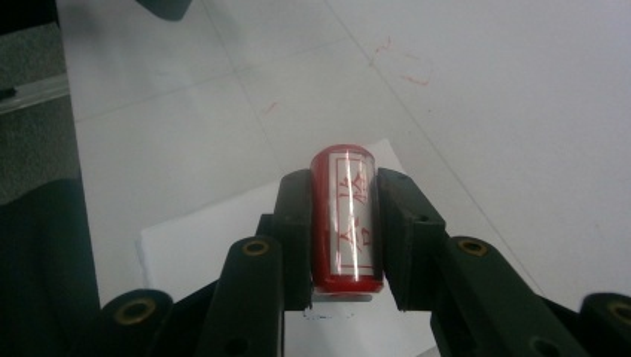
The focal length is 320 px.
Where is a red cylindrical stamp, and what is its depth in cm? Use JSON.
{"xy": [347, 272], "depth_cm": 8.7}
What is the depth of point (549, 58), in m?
0.24
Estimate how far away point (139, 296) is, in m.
0.06
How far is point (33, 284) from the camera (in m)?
0.22
